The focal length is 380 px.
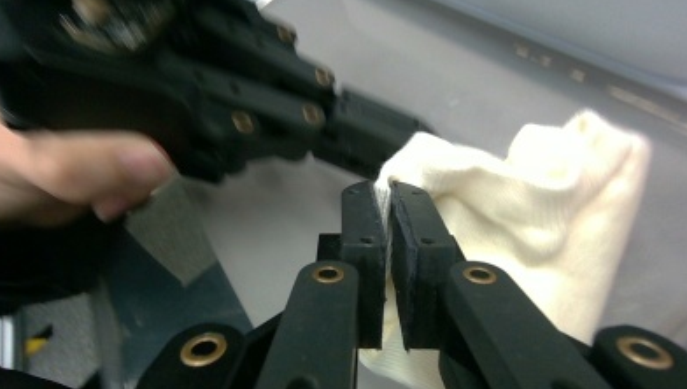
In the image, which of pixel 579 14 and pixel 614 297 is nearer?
pixel 614 297

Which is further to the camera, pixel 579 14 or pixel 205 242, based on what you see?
pixel 205 242

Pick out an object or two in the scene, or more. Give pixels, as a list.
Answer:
- cream sock (538, 216)

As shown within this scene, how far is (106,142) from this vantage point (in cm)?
10.4

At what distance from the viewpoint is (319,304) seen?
6.0cm

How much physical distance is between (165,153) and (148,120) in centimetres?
1.1

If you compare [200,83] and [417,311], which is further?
[200,83]

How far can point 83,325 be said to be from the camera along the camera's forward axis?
3.707ft

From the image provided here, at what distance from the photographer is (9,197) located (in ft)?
0.416

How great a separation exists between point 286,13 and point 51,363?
4.232 ft

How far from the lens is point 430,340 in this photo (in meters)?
0.075

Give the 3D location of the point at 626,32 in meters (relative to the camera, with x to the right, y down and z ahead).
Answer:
(0.106, -0.061, 0.139)

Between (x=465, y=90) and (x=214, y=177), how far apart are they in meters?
0.119

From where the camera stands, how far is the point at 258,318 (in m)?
0.149

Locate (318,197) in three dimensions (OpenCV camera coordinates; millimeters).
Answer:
(-11, 1, 172)

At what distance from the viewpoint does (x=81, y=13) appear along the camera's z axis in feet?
0.324

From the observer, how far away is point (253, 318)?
0.150 metres

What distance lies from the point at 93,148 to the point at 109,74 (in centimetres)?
2.3
